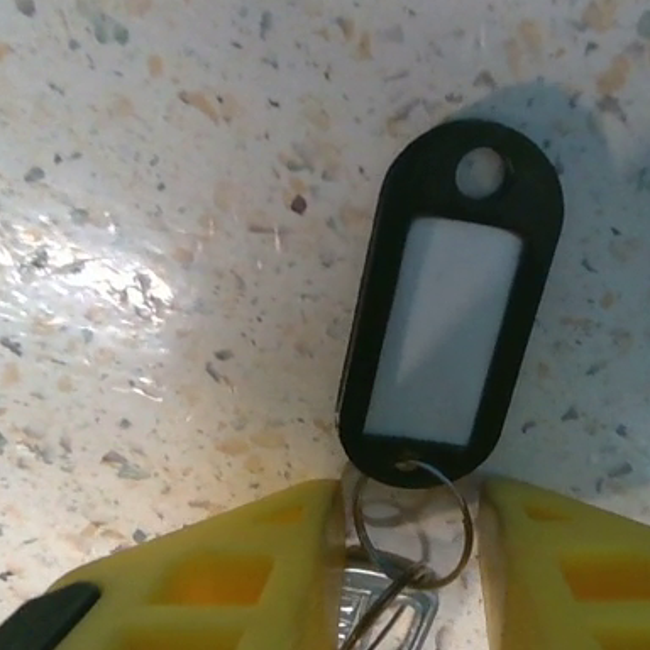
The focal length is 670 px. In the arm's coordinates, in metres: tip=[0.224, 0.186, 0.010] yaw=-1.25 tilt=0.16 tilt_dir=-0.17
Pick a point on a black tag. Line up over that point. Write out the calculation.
Black tag: pixel (457, 259)
Where the gripper would land: (410, 505)
Error right in the image ≈ 0.005 m
Error up in the image ≈ 0.038 m
Image right, in the arm's axes = (cos(yaw), sin(yaw)) = (cos(-1.25), sin(-1.25)) = (0.315, -0.949)
Image up, in the arm's axes = (-sin(yaw), cos(yaw)) = (0.949, 0.315)
Move = error right × image right + error up × image up = 0.005 × (0.315, -0.949) + 0.038 × (0.949, 0.315) = (0.038, 0.007) m
New position = tip + move = (0.224, 0.186) + (0.038, 0.007) = (0.262, 0.193) m
Distance to move = √(0.038² + 0.007²) = 0.039 m
Lined up already (within 0.02 m)? 0.039 ≥ 0.02, so no
